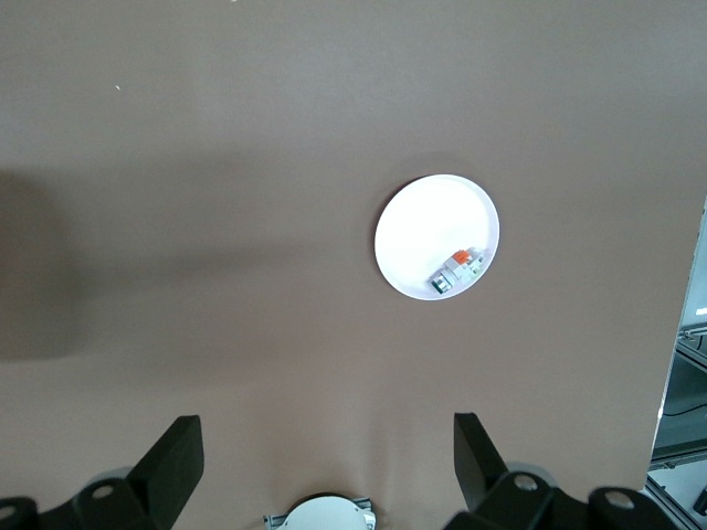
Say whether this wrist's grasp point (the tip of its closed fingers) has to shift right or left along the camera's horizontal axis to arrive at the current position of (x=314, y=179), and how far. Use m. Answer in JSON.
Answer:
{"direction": "left", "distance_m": 0.044}

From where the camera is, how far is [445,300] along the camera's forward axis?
662 millimetres

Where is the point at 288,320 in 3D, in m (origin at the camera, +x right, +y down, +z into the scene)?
(-0.098, 0.079, 0.627)

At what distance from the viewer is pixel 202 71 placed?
19.73 inches

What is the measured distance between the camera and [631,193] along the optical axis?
0.657 m

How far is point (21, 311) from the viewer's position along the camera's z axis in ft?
1.823

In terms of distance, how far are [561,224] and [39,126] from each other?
2.328 ft

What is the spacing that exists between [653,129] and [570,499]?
2.298 ft

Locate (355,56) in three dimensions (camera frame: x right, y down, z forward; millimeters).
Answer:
(-1, -259, 525)

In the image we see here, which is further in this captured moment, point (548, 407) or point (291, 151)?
point (548, 407)

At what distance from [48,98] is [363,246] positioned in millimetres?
417

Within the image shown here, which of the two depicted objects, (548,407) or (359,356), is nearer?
(359,356)

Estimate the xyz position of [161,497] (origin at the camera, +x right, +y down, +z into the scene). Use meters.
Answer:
(-0.054, 0.065, 0.119)

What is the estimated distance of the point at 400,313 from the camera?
656 mm

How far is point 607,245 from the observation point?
26.82 inches

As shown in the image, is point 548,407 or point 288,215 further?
point 548,407

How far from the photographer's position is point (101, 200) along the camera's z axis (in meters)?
0.528

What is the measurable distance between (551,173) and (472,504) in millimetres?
596

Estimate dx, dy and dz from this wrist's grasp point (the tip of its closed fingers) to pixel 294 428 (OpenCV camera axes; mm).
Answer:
(-89, 204, 529)

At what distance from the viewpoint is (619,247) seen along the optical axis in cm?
68.7

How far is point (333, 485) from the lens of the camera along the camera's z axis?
748 millimetres

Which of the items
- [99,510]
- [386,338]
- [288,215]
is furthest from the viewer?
[386,338]

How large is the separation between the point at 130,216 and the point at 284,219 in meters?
0.193

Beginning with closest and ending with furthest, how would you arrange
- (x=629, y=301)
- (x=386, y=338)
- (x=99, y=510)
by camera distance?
(x=99, y=510), (x=386, y=338), (x=629, y=301)

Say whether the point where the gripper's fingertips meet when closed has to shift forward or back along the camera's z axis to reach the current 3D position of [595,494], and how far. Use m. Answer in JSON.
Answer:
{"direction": "back", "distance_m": 0.065}

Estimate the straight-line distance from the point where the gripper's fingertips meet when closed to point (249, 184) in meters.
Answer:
0.443

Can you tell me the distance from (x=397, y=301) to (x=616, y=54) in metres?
0.459
